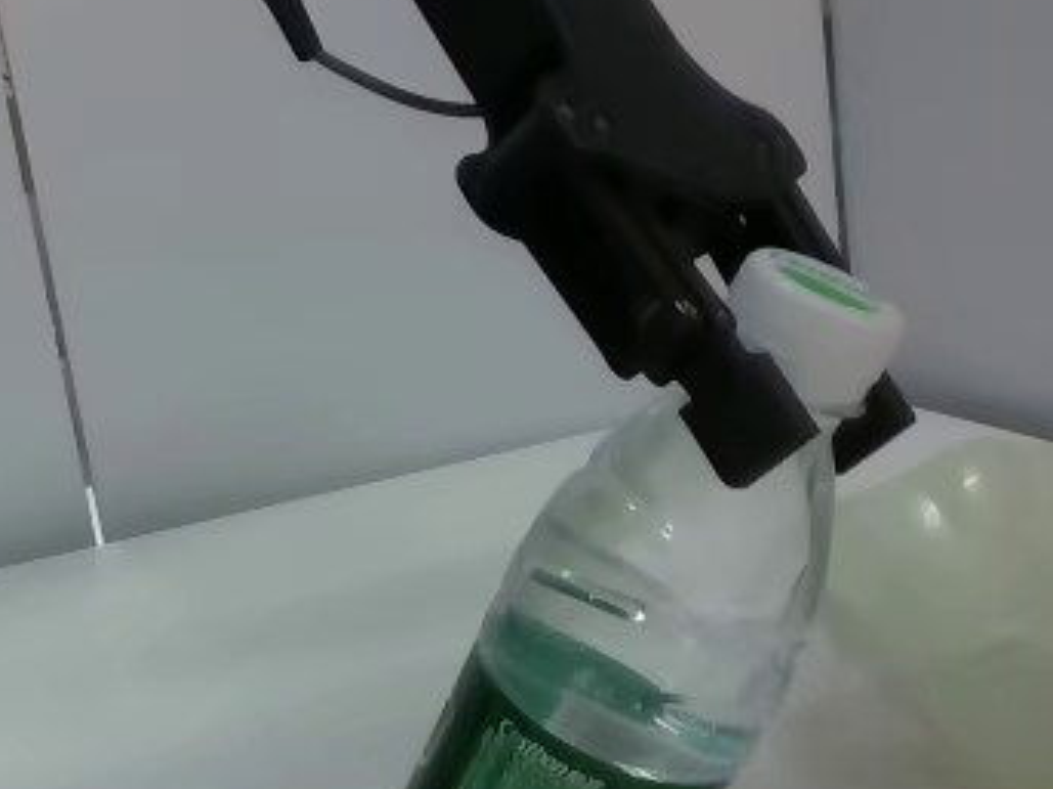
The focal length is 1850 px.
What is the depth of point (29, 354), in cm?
87.1
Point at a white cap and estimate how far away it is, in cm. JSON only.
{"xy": [802, 308], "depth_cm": 35.1}
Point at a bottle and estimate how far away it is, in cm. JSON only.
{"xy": [624, 680], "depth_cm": 35.8}
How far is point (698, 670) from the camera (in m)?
0.36
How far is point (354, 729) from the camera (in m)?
0.61
